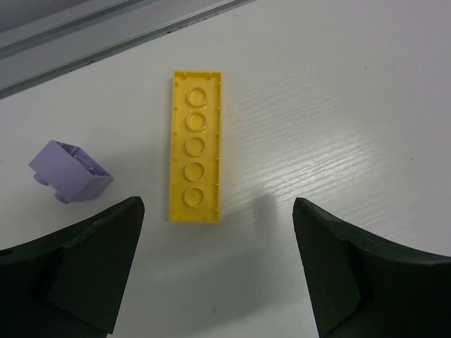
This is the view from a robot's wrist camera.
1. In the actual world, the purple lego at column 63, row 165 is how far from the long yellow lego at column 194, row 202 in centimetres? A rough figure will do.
~8 cm
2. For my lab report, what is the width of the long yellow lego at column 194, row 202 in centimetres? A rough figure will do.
~3 cm
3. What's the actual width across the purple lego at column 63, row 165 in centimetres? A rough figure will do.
~4 cm
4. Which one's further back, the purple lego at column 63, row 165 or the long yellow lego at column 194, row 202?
the long yellow lego
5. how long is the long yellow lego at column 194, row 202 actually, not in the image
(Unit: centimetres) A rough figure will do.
~9 cm
